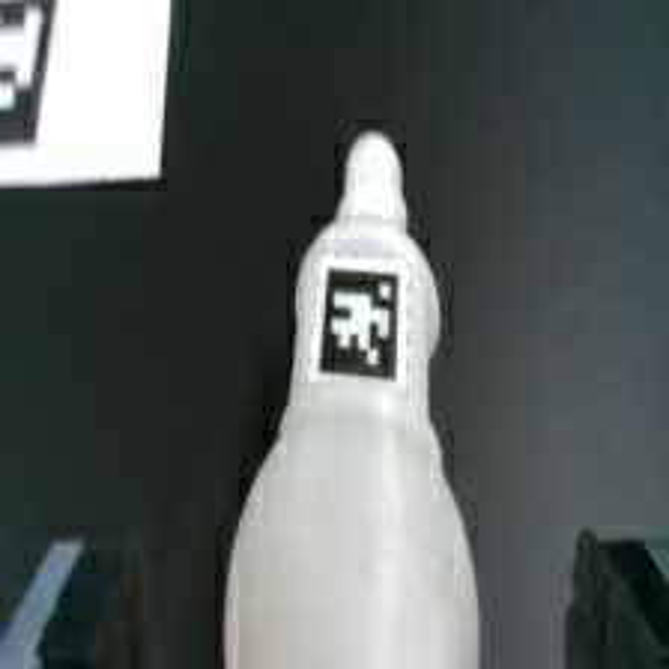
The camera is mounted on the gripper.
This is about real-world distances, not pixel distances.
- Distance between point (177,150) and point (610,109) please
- Straight line: 18.2 centimeters.
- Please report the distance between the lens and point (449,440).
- 16.1 centimeters.
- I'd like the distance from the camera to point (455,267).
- Somewhere near 18.0 centimeters.
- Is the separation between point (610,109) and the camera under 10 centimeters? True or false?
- False.
